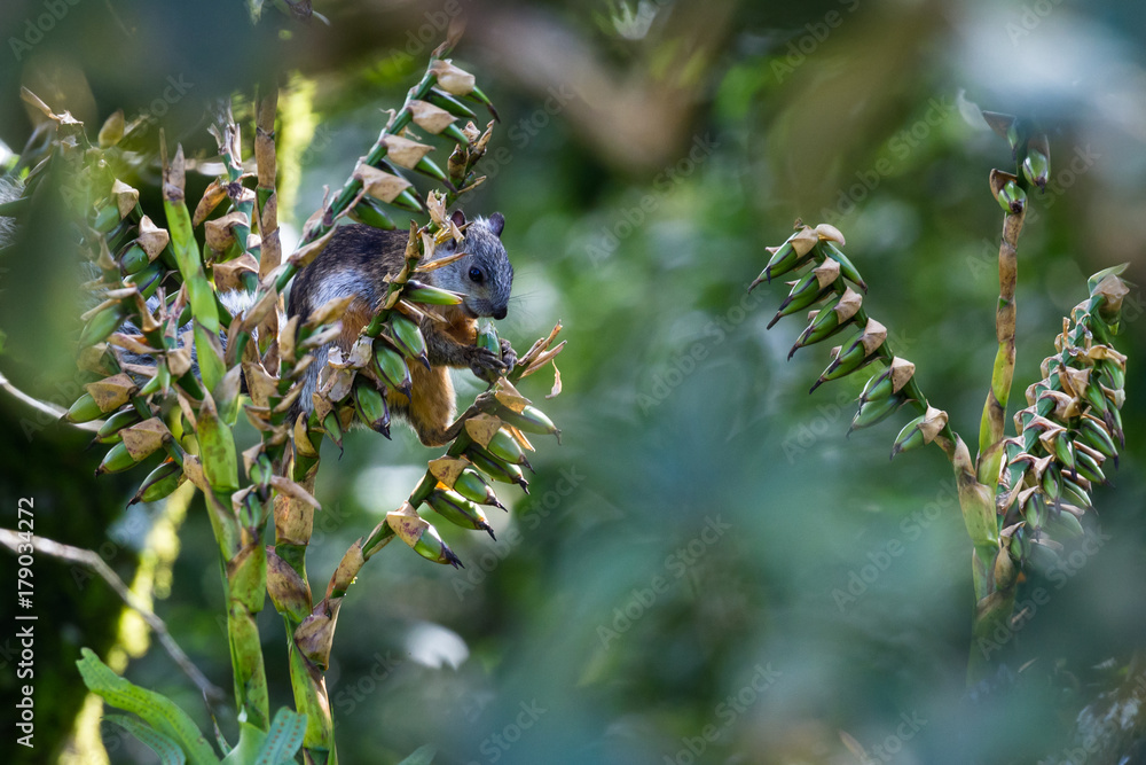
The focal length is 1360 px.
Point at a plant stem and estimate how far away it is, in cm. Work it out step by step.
Position in the image: (1001, 357)
Edge pixels: (991, 492), (1014, 215)
Size in pixels = √((1014 − 991)² + (492 − 215)²) = 278 px
Real size ≈ 14.2 cm
Depth = focal length × real size ÷ size in pixels = 1360 × 14.2 ÷ 278 = 69.5 cm
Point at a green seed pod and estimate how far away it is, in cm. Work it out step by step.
Position in the image: (855, 353)
Edge pixels: (808, 391), (885, 327)
Size in pixels = √((885 − 808)² + (391 − 327)²) = 100 px
Real size ≈ 4.9 cm
Depth = focal length × real size ÷ size in pixels = 1360 × 4.9 ÷ 100 = 66.6 cm
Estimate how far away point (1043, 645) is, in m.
0.75
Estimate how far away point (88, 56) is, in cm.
61.9
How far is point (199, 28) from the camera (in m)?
0.62
